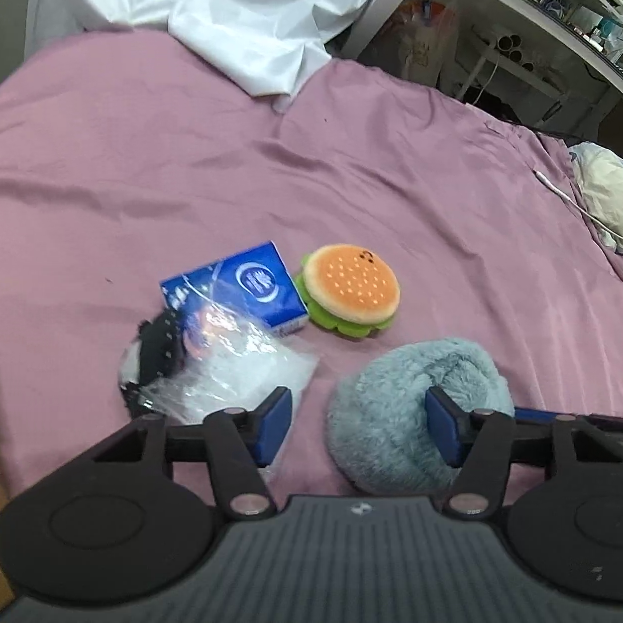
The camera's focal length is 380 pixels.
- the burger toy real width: 0.061 meters
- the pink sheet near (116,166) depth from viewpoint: 0.238 meters
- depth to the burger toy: 0.218 meters
